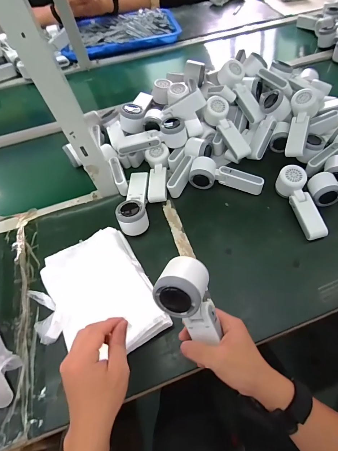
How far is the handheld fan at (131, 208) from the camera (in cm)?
58.0
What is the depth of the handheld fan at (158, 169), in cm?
62.5
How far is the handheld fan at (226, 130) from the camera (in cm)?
65.1
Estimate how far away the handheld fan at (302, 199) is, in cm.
56.4
